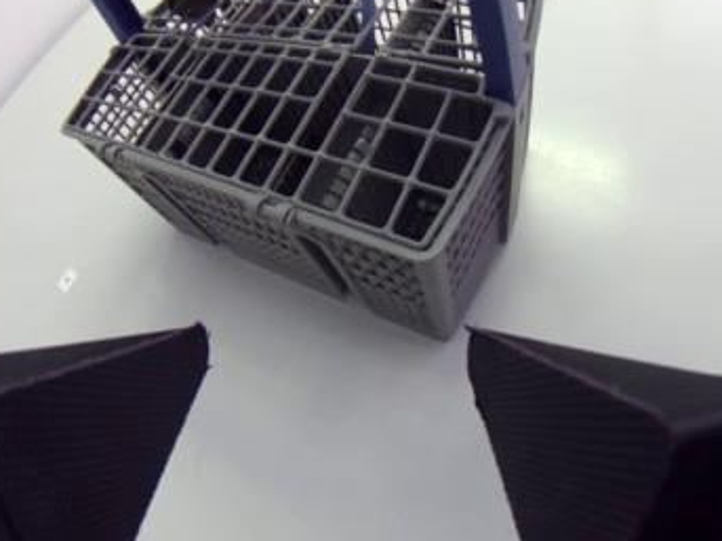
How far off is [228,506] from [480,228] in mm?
200

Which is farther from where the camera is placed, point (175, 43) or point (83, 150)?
point (83, 150)

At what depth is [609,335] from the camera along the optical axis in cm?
22.7

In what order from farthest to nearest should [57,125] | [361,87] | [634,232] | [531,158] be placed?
[57,125] → [531,158] → [634,232] → [361,87]

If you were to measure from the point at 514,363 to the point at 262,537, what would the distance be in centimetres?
21.2

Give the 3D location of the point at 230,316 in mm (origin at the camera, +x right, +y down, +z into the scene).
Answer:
(-79, 29, 284)

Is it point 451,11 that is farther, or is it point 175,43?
point 175,43

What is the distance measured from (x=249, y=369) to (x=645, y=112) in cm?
30.2

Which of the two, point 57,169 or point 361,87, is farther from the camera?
point 57,169

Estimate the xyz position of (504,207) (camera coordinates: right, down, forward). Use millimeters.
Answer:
(67, -29, 216)

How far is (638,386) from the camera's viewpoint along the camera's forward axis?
50 mm

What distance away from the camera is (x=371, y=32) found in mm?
185

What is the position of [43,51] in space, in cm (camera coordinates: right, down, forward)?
(-46.6, -30.4, 52.7)

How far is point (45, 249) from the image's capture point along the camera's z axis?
35.3cm

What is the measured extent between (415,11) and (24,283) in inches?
15.02

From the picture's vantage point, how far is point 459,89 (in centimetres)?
16.2

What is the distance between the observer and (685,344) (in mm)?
212

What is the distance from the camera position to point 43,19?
501 millimetres

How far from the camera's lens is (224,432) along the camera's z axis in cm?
25.7

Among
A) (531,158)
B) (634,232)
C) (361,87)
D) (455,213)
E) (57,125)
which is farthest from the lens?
(57,125)

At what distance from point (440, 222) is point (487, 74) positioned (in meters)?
0.053

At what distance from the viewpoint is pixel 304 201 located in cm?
16.5

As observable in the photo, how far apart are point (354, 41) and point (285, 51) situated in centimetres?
3.1
